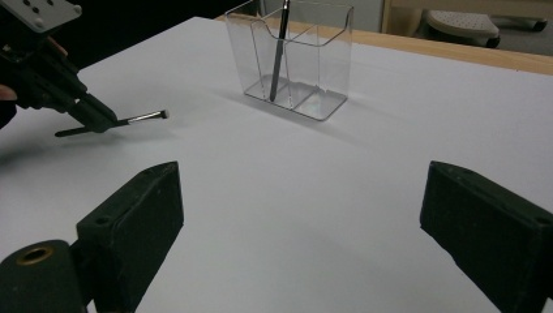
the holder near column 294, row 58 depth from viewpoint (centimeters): 27.7
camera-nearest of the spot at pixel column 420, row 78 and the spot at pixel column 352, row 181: spot at pixel column 352, row 181
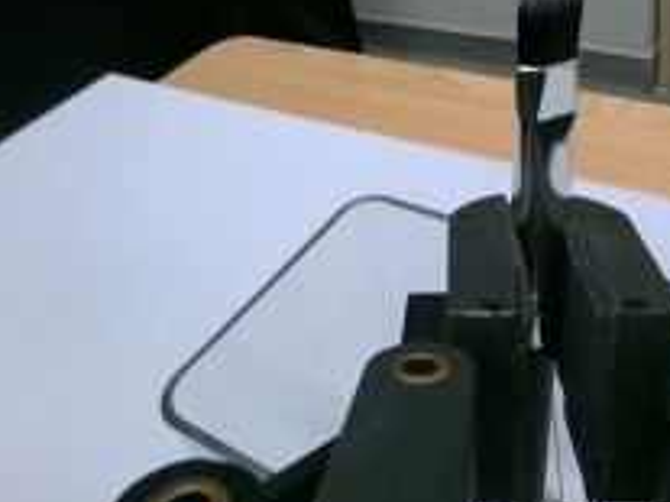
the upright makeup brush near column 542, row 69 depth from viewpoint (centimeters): 8.6
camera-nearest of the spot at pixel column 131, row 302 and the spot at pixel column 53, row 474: spot at pixel column 53, row 474
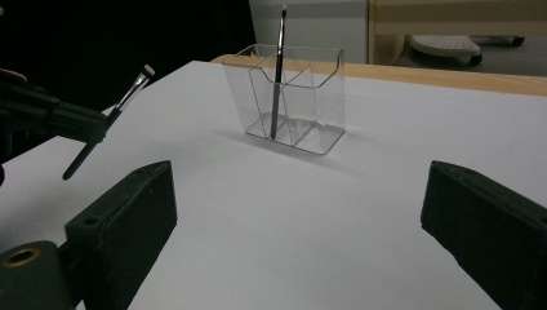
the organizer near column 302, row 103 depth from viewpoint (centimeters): 28.7
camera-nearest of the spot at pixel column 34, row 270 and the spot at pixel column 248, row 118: spot at pixel column 34, row 270
